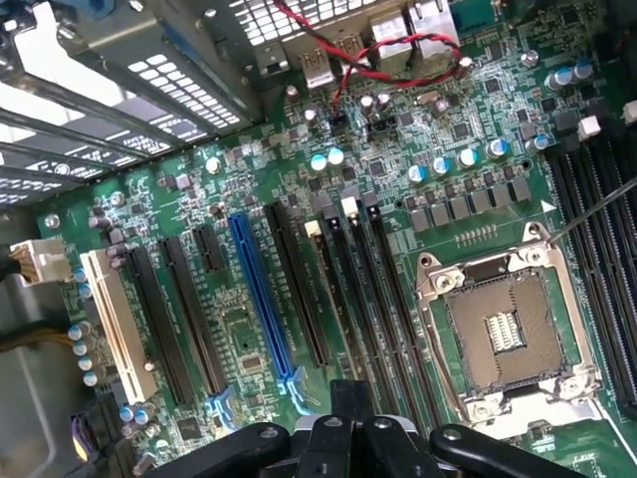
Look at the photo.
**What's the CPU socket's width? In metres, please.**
0.078

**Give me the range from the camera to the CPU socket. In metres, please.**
0.204

